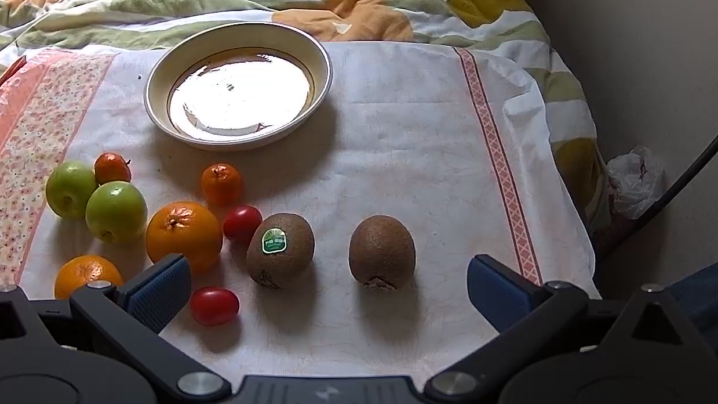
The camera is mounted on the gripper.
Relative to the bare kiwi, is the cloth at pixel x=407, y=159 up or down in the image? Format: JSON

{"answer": "up"}

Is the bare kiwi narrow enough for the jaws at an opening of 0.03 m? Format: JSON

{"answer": false}

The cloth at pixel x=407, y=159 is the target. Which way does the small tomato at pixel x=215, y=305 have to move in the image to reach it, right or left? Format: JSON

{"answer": "right"}

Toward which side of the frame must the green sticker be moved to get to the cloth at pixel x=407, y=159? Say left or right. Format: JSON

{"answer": "right"}

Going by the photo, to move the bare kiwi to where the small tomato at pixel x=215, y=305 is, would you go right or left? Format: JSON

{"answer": "left"}

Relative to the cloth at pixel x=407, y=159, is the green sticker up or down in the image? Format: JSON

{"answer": "down"}

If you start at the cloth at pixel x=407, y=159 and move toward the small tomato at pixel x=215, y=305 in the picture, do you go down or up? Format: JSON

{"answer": "down"}

